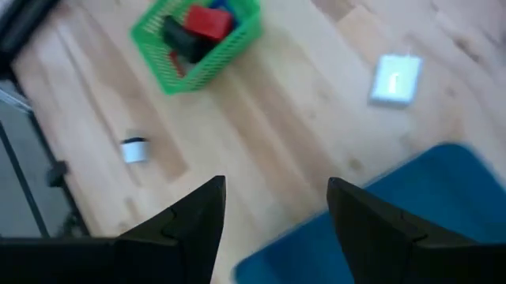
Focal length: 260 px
(1) Which direction, left or right, would a camera pan that heads away from the blue bin at (443, 186)?
Solution: Left.
(2) Pushed sideways the short way to the frame's border, which border does the green tray at (146, 35) hit, right or left?
Solution: Left.
